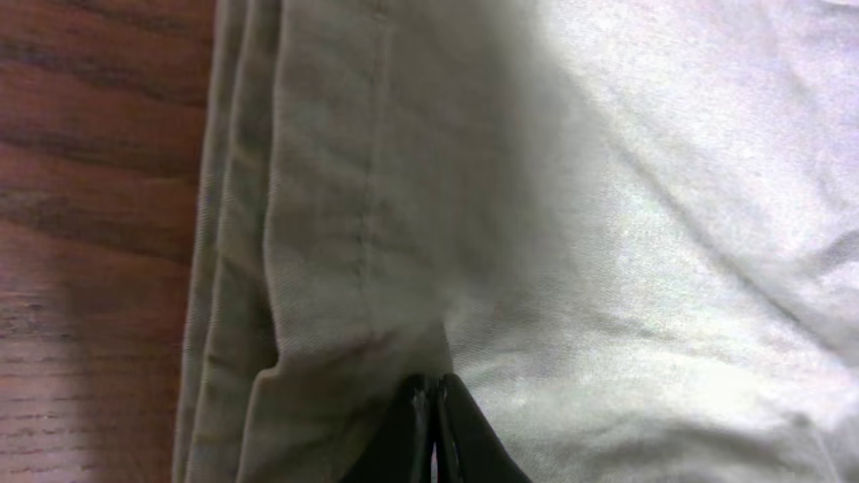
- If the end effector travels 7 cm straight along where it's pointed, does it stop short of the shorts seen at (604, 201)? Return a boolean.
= false
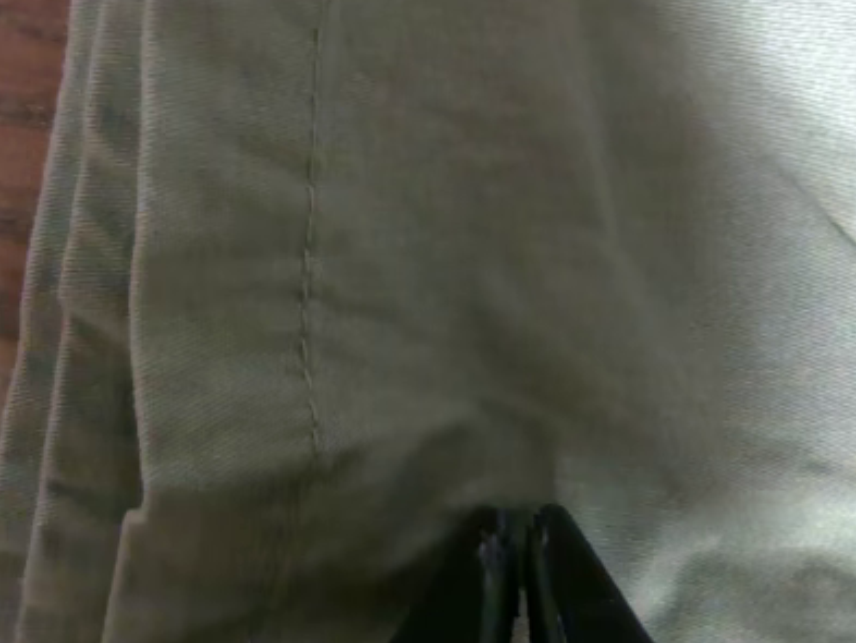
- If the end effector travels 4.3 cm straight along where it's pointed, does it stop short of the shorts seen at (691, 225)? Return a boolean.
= false
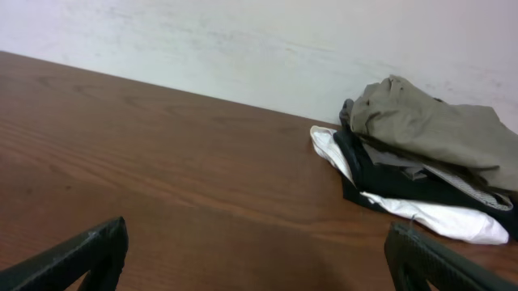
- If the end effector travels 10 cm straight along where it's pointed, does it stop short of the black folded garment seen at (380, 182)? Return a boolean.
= true
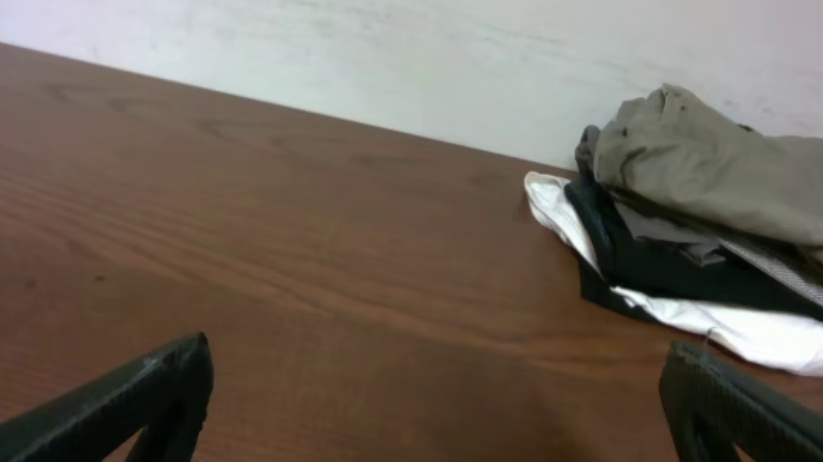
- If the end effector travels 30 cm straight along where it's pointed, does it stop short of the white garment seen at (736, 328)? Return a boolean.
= false
